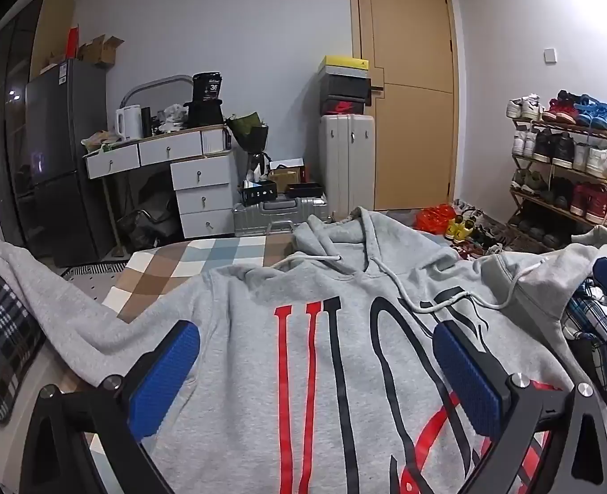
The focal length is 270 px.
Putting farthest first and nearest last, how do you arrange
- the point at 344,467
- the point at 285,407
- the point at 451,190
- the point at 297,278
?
the point at 451,190
the point at 297,278
the point at 285,407
the point at 344,467

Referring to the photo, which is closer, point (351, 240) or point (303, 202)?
point (351, 240)

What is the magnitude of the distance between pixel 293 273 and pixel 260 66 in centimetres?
165.7

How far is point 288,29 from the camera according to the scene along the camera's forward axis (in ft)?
4.556

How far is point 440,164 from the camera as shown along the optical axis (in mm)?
1910

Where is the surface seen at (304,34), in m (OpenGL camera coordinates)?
(-0.008, 1.407, -1.421)

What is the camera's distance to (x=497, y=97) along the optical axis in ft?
4.321

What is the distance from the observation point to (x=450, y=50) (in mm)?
1496

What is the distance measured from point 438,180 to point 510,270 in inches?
74.28

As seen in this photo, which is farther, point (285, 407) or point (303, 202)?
point (303, 202)

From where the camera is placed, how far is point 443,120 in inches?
69.12

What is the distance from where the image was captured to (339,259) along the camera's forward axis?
0.436 meters

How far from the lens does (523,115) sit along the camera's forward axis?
91.3cm

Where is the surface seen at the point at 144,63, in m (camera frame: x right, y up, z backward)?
(-1.123, 1.264, -1.338)

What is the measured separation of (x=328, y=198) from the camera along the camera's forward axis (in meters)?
1.476

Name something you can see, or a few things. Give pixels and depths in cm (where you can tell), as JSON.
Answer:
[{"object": "bed", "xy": [209, 262]}, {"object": "hoodie", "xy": [315, 343], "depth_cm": 30.7}, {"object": "sleeve", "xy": [62, 298]}]

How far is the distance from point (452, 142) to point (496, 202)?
0.621m

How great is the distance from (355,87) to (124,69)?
5.312 ft
